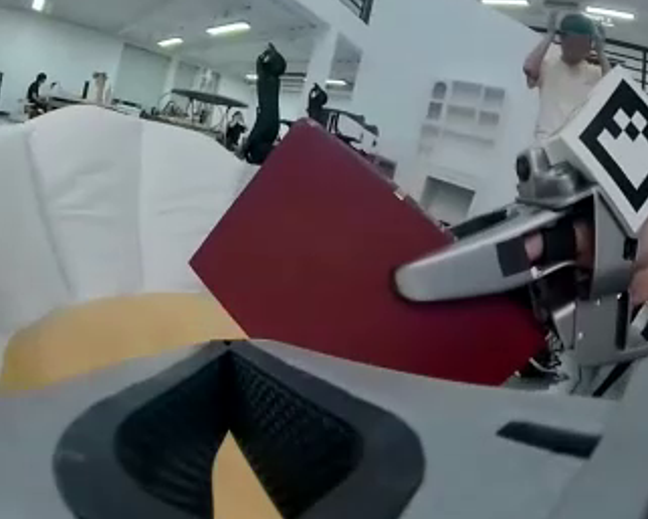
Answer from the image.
(1) How far is the point at (350, 245) away from the book @ (340, 277) (mm)?
Solution: 24 millimetres.
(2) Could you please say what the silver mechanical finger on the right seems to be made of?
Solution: It seems to be made of metal.
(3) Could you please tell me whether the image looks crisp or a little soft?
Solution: A little soft
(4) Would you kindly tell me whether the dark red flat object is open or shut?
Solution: The dark red flat object appears to be shut.
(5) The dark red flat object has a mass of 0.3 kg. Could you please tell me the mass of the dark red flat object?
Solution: 0.3 kg
(6) Camera-to-book @ (340, 277) range (mm)?
Solution: 229 millimetres.
